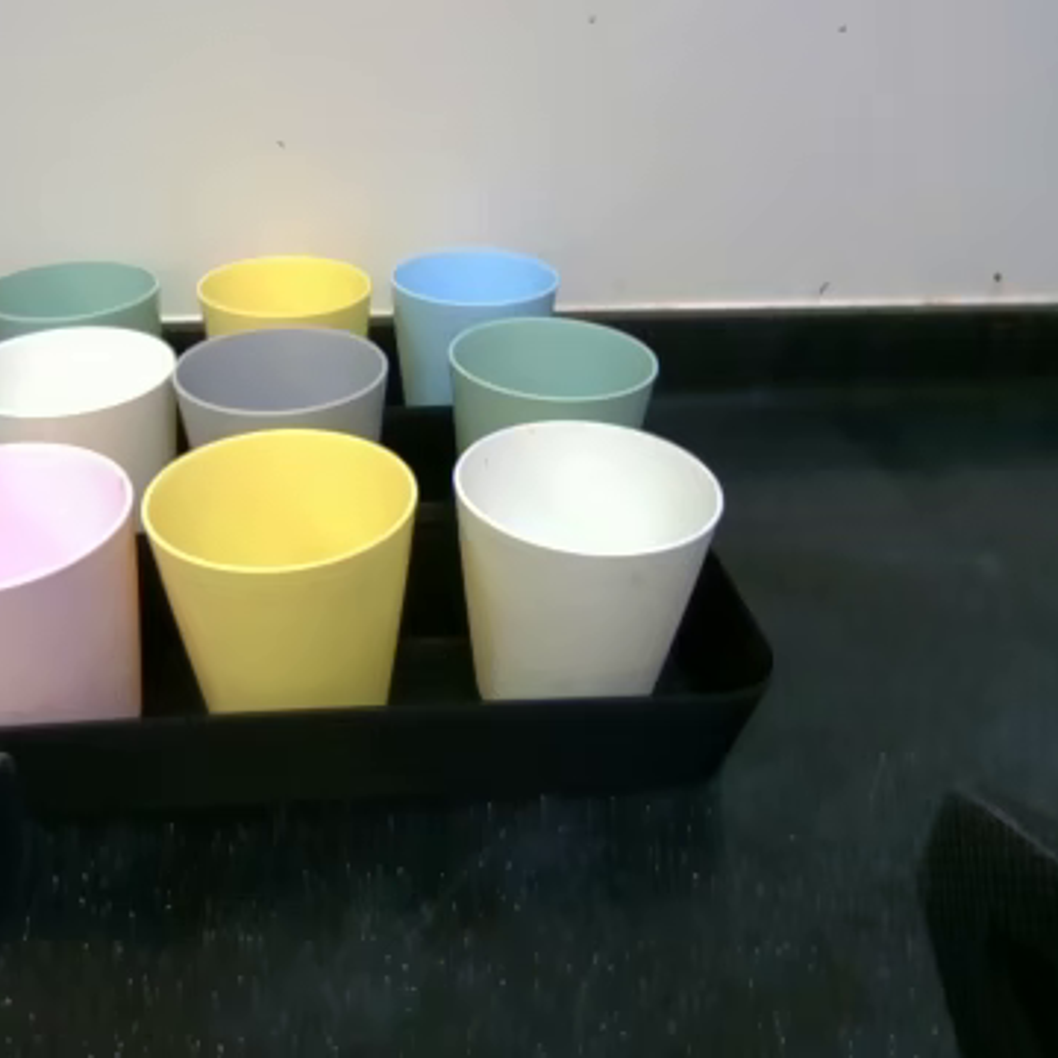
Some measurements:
Q1. From the camera's view, which side of the white cup seen at (x=592, y=501) faces away from the yellow cup seen at (x=277, y=509), right or left, so a sideways reach there won't hit the yellow cup seen at (x=277, y=509)?
(A) left
(B) right
A1. B

Q2. Consider two statements: the yellow cup seen at (x=277, y=509) is to the right of the green cup seen at (x=545, y=368), and the yellow cup seen at (x=277, y=509) is to the left of the green cup seen at (x=545, y=368). Which statement holds, the first claim or the second claim?
(A) the first claim
(B) the second claim
A2. B

